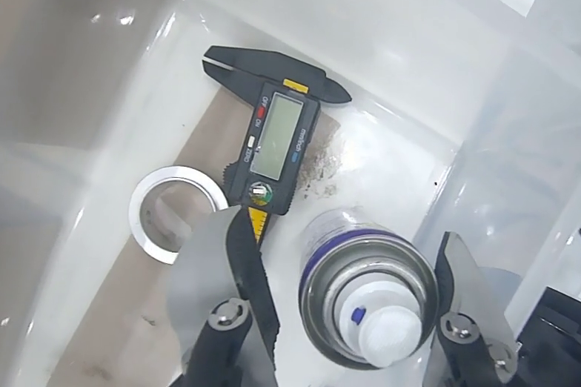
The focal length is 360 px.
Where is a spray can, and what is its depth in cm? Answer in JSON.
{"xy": [367, 296], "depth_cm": 9.6}
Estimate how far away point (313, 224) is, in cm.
19.4
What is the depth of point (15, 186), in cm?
13.9
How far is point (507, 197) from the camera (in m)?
0.15
